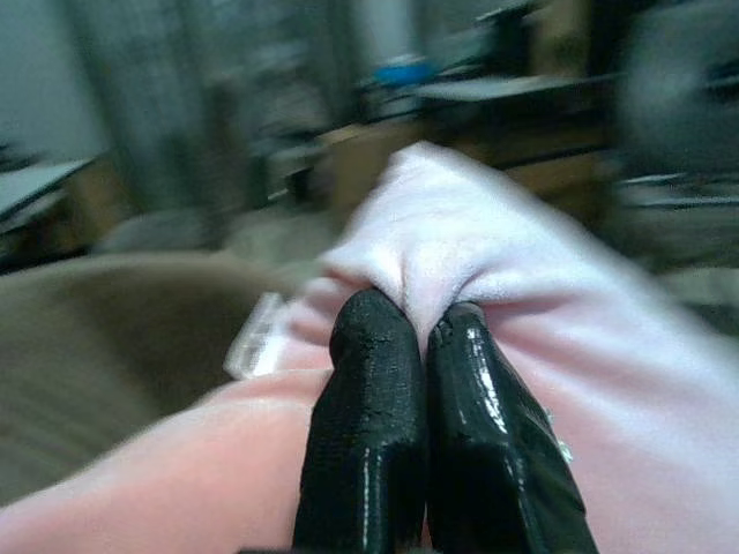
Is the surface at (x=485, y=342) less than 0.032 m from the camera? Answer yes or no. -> no
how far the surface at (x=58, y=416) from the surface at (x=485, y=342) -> 0.541 m
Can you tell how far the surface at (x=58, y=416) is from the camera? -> 0.479 m
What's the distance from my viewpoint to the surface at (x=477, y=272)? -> 0.105 m
